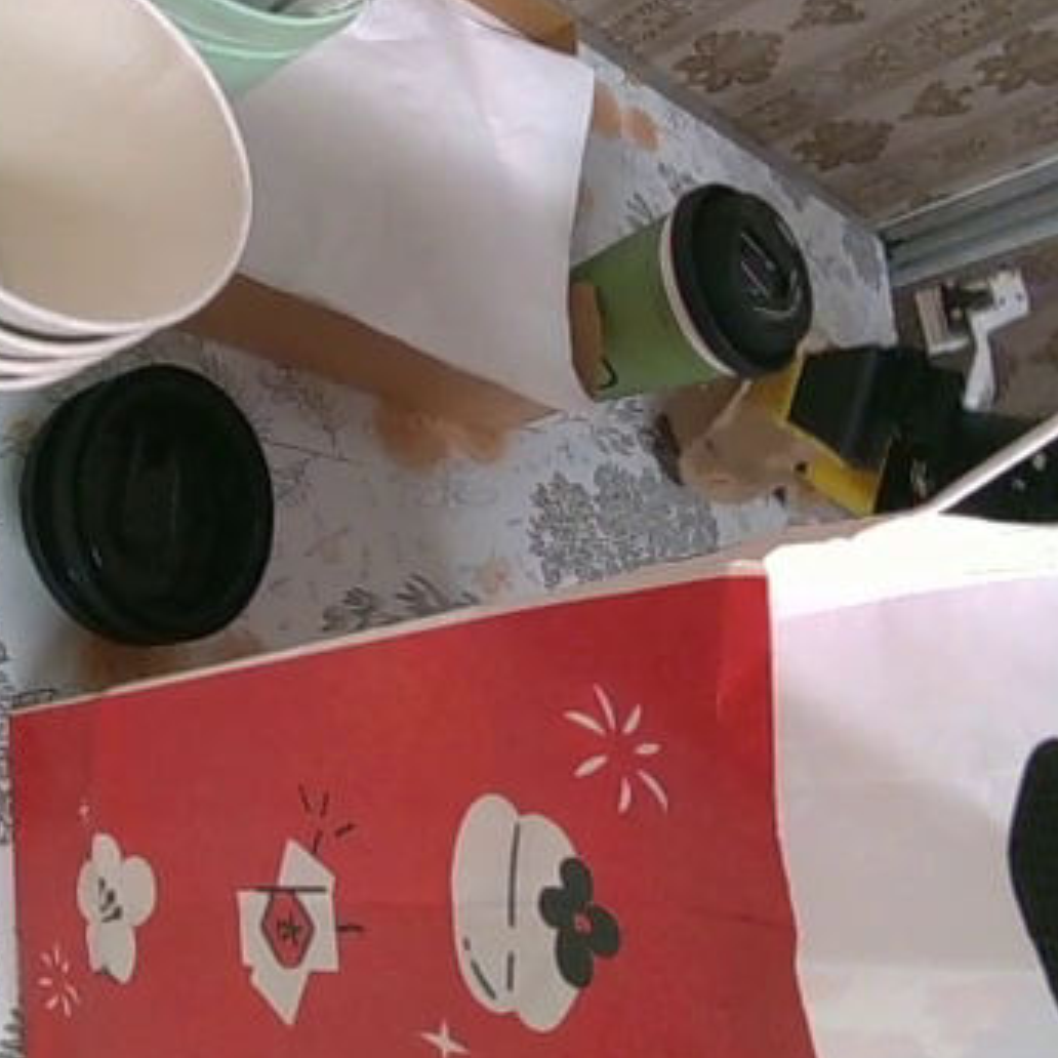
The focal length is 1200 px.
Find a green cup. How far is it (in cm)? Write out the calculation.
Location: (708, 290)
Edges: (598, 308), (803, 266)
Span in the image = √((803 − 598)² + (308 − 266)²) = 209 px
Physical span ≈ 9.5 cm
Depth = focal length × physical span ÷ span in the image = 1200 × 9.5 ÷ 209 = 54.5 cm
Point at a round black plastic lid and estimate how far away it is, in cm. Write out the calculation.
Location: (146, 490)
Edges: (107, 383), (192, 637)
Span in the image = √((192 − 107)² + (637 − 383)²) = 268 px
Physical span ≈ 8.6 cm
Depth = focal length × physical span ÷ span in the image = 1200 × 8.6 ÷ 268 = 38.5 cm
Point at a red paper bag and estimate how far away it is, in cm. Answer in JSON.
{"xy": [462, 853], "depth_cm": 23.3}
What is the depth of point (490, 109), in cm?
55.6
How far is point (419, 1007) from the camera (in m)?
0.238
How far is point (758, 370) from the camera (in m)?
0.521
